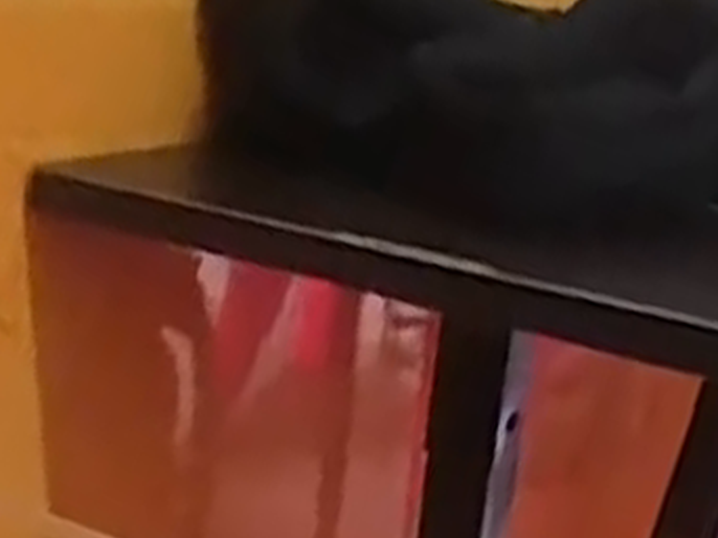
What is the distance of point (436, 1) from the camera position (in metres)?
0.59

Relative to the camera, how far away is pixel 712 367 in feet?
1.44

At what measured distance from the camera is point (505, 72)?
56.0cm

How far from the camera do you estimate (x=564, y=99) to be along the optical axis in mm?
550

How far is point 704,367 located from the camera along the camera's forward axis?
441mm

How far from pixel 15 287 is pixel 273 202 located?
0.338 feet

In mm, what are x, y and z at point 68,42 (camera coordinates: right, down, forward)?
(-108, -84, 572)

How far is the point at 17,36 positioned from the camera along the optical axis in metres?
0.55

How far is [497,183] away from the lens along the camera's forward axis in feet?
1.79

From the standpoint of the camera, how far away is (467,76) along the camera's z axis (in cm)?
56.1

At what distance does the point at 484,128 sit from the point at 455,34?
0.147 ft

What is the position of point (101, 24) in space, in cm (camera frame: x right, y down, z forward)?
(-9.7, -9.3, 58.3)

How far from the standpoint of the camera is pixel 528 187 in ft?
1.78

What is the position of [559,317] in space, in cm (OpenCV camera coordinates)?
(6.2, 1.5, 46.2)
